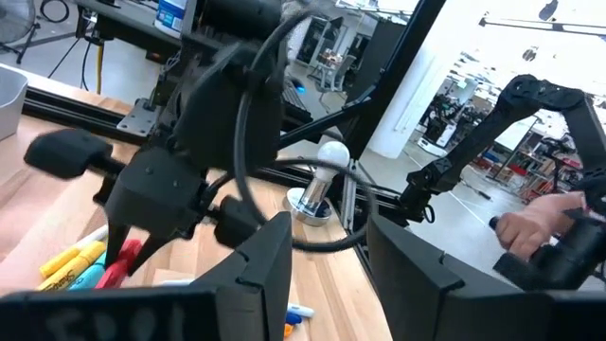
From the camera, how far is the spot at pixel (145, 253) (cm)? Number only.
27.4
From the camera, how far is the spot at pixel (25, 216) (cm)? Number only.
33.3
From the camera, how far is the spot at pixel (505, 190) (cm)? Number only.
505.6
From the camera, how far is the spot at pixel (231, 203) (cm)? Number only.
29.3
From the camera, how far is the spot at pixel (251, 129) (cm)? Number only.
18.7
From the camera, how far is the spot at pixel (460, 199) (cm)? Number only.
444.6
